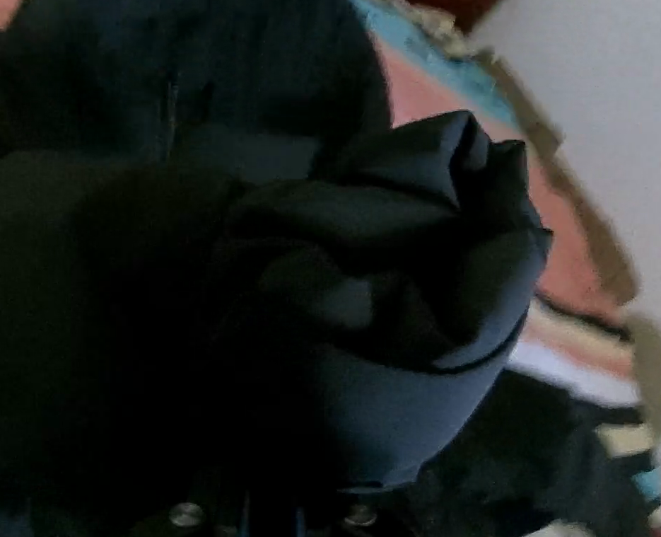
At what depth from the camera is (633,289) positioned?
76.3cm

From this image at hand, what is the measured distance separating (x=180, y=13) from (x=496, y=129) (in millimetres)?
924

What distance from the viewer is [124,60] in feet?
0.938

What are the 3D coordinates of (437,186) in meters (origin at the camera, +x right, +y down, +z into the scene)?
(0.023, -0.017, 0.088)

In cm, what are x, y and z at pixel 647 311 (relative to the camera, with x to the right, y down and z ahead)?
(66.7, 6.5, 72.5)

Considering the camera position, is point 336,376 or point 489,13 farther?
point 489,13

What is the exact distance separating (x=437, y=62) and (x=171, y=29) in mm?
1009

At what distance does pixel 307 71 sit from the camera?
36.3 centimetres

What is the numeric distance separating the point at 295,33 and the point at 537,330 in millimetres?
468

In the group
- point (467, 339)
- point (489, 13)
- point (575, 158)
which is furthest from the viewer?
point (489, 13)

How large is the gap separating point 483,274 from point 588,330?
2.297ft

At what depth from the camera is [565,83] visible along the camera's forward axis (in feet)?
3.323

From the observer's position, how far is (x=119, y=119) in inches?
9.64

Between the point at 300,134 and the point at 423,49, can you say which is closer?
the point at 300,134

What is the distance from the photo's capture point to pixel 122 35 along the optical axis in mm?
276

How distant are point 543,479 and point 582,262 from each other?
0.674m

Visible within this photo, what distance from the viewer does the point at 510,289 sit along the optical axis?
8.0cm

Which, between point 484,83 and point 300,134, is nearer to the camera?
point 300,134

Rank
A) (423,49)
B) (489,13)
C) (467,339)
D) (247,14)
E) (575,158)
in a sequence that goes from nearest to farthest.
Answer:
(467,339) < (247,14) < (575,158) < (423,49) < (489,13)

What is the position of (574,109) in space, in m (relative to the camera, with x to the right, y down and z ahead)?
(0.663, -0.439, 0.982)

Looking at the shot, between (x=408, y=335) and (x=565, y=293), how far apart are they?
727 mm

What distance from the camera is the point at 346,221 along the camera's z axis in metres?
0.084

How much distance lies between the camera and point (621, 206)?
83.3 centimetres
